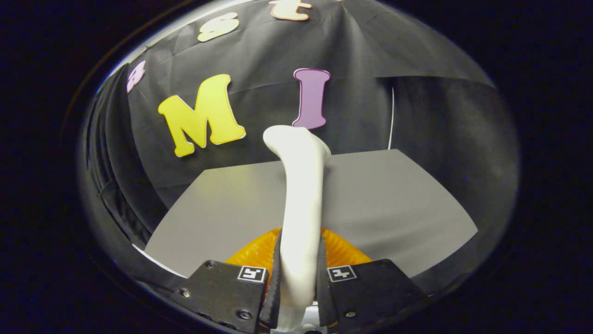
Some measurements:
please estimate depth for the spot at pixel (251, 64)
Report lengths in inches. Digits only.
15.4
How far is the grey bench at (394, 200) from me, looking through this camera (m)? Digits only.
0.181
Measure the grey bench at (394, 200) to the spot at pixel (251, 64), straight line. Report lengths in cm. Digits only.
62.4
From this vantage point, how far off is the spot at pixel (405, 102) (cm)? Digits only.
37.5
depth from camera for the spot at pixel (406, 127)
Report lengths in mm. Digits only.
416
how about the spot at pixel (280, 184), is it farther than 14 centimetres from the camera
yes
